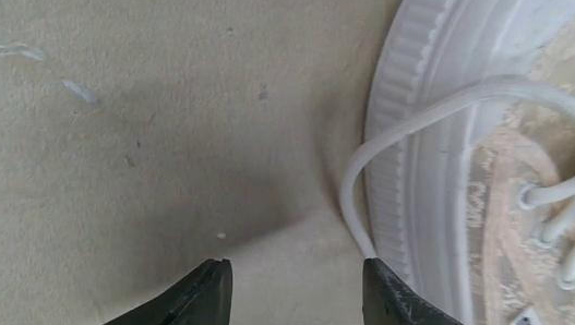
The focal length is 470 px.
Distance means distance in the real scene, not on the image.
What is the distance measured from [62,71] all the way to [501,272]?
0.14 meters

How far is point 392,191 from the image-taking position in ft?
0.53

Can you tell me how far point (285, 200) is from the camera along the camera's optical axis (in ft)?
0.54

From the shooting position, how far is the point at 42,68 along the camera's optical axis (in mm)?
129

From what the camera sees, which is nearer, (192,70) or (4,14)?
(4,14)

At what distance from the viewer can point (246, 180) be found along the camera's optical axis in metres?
0.16

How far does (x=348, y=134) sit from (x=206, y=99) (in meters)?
0.05

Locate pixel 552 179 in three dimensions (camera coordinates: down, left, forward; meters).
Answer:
(0.005, -0.086, 0.146)

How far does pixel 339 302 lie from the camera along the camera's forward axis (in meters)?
0.18

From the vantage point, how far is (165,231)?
15.1cm

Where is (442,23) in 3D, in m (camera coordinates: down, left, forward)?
(-0.042, -0.047, 0.140)

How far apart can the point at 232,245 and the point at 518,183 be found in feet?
0.32

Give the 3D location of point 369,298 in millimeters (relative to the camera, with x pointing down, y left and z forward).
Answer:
(38, -23, 127)

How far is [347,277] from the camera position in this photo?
0.602 ft

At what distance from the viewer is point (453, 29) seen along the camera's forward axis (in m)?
0.14

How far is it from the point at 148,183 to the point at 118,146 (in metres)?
0.01

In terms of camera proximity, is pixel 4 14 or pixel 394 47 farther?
pixel 394 47

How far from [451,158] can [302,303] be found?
8.0cm

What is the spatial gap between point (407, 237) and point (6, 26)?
13.4 cm

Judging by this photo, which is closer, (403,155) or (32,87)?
(32,87)

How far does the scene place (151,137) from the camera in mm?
143
